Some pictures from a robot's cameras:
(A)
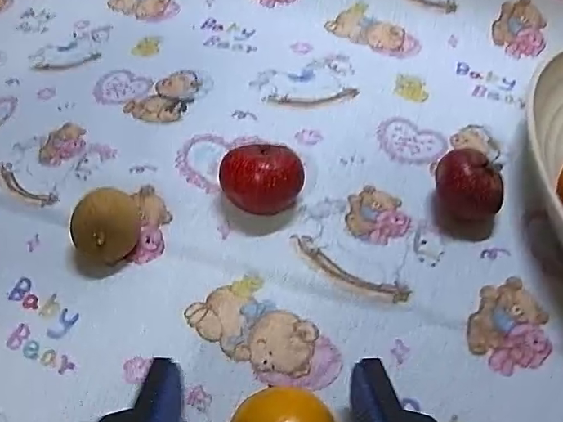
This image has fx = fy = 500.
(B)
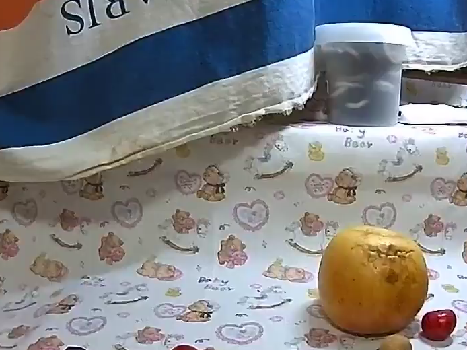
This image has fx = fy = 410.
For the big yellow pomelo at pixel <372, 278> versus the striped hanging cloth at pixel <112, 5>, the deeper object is the striped hanging cloth.
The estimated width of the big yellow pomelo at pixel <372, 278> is 82 millimetres.
